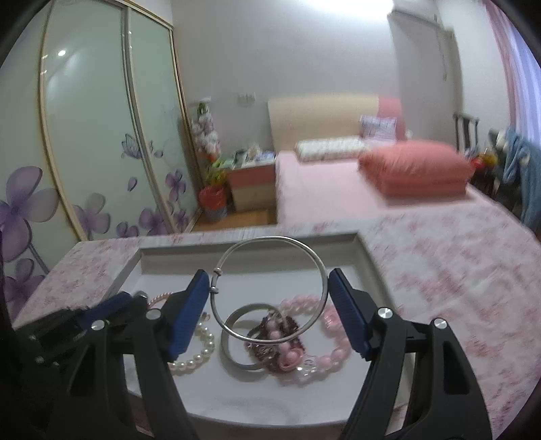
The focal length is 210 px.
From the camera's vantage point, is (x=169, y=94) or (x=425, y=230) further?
(x=169, y=94)

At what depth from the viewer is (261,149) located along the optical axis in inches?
83.64

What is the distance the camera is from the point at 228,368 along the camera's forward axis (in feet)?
0.49

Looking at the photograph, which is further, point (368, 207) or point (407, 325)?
point (368, 207)

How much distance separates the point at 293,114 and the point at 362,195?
4.079 feet

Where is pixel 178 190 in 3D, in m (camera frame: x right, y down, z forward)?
(-0.844, -0.286, 1.792)

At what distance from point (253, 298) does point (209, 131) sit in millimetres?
1992

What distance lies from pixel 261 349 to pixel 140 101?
5.719 ft

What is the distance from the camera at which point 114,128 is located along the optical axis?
3.167 feet

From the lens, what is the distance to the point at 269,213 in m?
1.99

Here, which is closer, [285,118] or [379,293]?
[379,293]

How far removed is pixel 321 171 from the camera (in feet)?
4.88

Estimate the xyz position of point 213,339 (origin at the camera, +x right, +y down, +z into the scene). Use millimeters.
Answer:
(-56, 119, 179)

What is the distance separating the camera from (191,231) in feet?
6.34

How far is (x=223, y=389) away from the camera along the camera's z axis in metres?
0.13

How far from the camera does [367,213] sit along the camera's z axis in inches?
36.37

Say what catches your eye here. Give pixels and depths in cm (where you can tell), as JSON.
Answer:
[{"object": "dark red bead bracelet", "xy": [269, 350]}, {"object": "thicker silver bangle", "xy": [232, 352]}, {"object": "tray", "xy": [142, 262], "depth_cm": 28.5}, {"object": "large thin silver bangle", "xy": [270, 287]}, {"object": "pink bead bracelet", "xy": [335, 353]}]

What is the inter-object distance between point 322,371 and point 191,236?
314 mm
